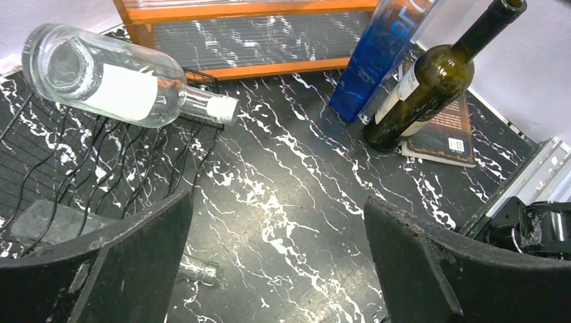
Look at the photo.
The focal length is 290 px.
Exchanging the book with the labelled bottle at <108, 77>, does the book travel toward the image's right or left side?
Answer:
left
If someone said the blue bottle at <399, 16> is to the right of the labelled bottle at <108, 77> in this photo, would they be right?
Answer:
yes
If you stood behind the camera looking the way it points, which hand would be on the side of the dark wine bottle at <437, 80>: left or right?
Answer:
right
